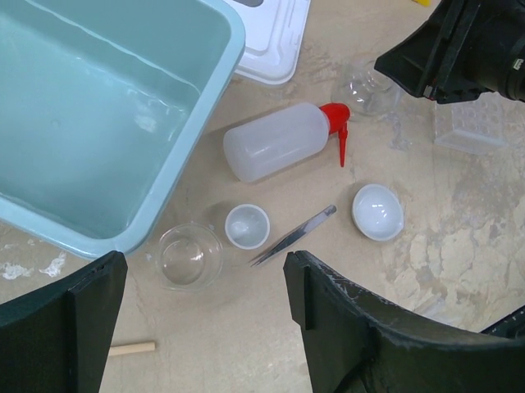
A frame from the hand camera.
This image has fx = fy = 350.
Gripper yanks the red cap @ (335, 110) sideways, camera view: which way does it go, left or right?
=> left
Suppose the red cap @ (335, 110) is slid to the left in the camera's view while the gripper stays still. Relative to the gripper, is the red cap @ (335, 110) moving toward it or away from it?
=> toward it
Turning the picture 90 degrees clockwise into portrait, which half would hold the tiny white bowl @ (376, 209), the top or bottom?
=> bottom
